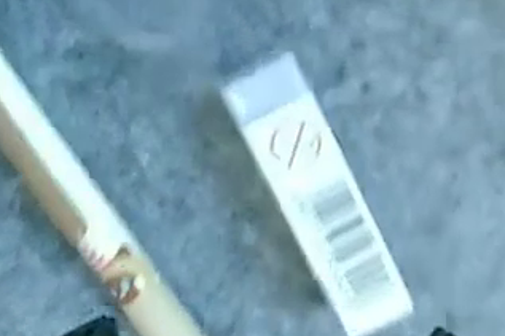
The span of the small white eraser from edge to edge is 0.016 metres.
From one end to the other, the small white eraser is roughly 0.062 metres.
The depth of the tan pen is 0.152 metres.
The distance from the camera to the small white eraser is 0.146 metres.
